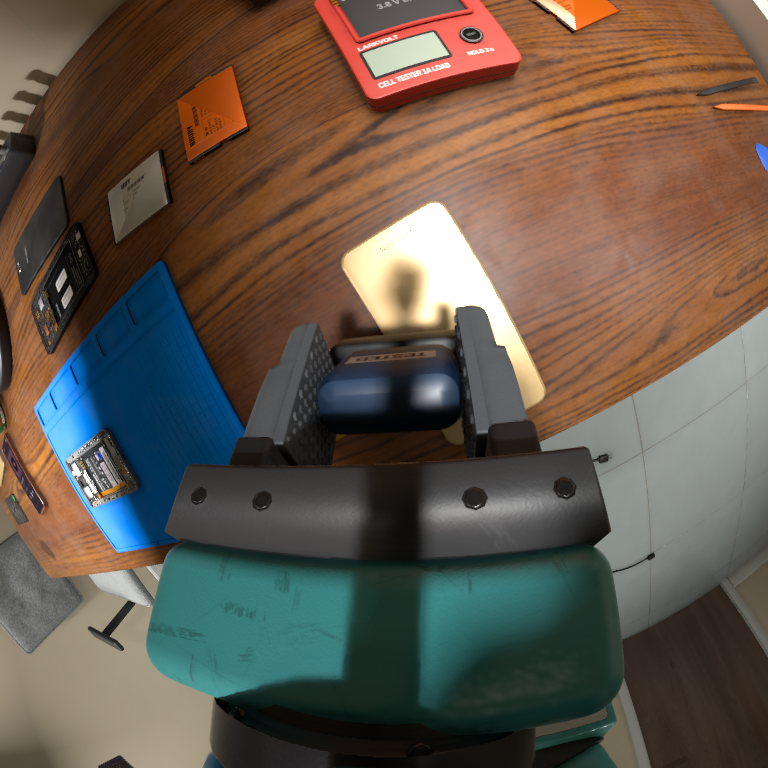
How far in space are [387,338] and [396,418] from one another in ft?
0.17

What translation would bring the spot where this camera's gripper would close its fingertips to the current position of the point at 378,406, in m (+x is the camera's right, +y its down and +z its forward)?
(-0.005, 0.019, -0.025)

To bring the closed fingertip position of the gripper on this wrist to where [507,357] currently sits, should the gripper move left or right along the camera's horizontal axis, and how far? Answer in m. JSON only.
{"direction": "right", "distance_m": 0.031}

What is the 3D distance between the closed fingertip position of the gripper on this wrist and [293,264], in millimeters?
128

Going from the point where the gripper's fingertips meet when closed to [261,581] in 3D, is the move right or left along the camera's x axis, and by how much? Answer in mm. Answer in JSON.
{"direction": "left", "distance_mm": 26}

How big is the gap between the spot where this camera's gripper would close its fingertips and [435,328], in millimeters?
91

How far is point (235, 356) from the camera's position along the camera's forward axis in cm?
24.2

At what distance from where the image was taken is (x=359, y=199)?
7.88 inches

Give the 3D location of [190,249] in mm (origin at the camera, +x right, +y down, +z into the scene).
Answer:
(-148, -103, 222)

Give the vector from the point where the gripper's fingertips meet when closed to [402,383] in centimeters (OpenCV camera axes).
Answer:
(0.2, 1.2, -2.8)

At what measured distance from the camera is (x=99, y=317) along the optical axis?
25.0 cm

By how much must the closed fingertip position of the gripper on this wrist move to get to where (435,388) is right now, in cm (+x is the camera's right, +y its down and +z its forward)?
(1.2, 1.3, -2.9)

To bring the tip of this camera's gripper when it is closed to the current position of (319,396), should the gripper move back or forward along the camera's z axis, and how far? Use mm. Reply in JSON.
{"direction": "back", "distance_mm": 22}

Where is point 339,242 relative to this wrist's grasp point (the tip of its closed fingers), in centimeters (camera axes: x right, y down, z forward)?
(-3.2, -8.0, 7.9)

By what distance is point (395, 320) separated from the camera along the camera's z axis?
8.50 inches

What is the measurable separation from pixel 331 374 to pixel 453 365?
0.04 metres

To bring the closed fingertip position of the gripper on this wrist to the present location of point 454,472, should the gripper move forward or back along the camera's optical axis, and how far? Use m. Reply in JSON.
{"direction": "back", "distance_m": 0.066}

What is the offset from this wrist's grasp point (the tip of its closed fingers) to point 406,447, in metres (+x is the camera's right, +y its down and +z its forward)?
(0.013, 0.057, 0.114)

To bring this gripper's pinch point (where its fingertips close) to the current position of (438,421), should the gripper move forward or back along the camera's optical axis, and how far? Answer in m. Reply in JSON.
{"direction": "back", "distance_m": 0.026}

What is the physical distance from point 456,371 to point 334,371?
0.129 ft
